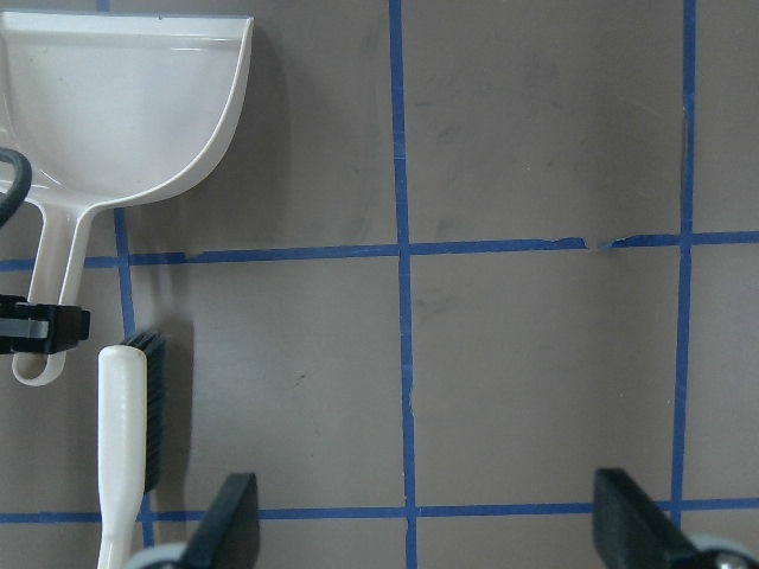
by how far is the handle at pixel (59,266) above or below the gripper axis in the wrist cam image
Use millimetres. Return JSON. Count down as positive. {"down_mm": -48}
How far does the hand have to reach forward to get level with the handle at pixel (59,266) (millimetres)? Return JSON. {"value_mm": 263}
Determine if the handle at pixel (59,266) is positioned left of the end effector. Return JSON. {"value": true}
